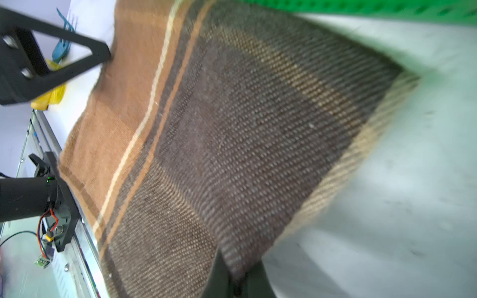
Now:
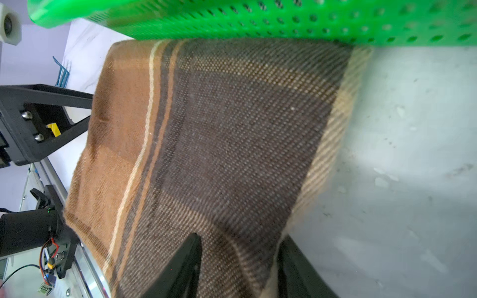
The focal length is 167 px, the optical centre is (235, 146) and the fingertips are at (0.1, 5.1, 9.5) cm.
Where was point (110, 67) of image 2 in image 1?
[120, 16]
